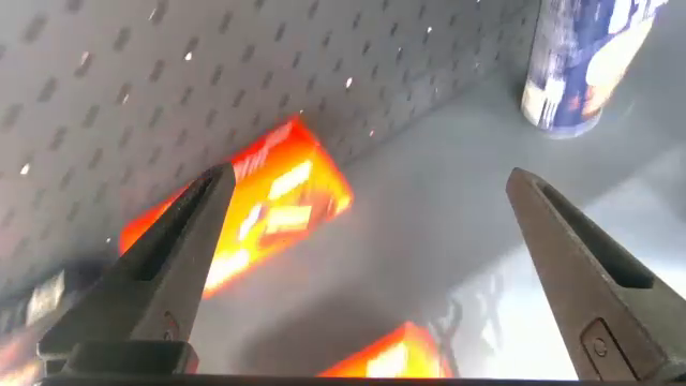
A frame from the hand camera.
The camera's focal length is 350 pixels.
| depth of the spot at pixel (349,98) | 29 cm |
| measured depth of the spot at pixel (673,189) | 27 cm |
| distance from camera to the spot at pixel (63,359) | 6 cm |
